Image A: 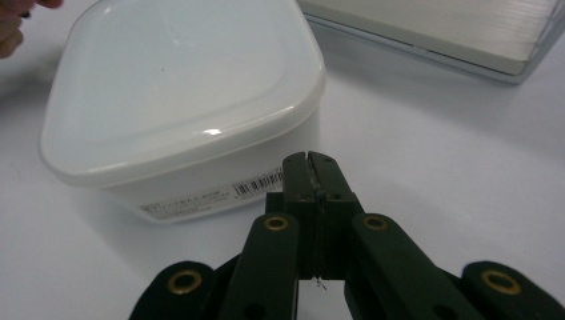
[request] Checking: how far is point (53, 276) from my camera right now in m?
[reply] 0.149
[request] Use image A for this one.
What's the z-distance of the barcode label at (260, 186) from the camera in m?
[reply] 0.116
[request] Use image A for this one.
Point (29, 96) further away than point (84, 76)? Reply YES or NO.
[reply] YES
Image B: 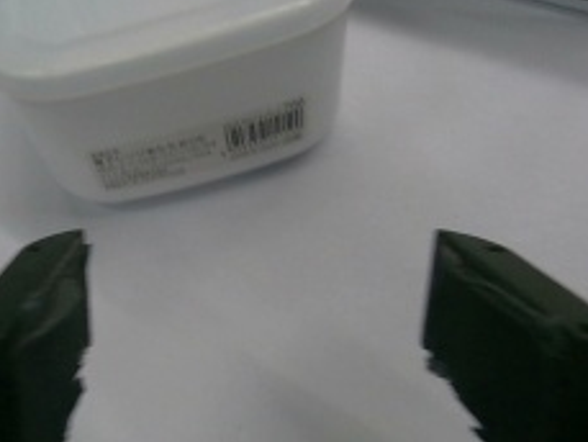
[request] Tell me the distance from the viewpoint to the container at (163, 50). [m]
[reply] 0.139
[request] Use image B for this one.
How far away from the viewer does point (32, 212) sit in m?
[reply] 0.192
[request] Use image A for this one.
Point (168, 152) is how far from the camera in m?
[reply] 0.097
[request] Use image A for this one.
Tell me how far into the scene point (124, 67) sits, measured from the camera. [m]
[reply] 0.124
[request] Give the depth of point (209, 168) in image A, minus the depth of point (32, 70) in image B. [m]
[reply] -0.025
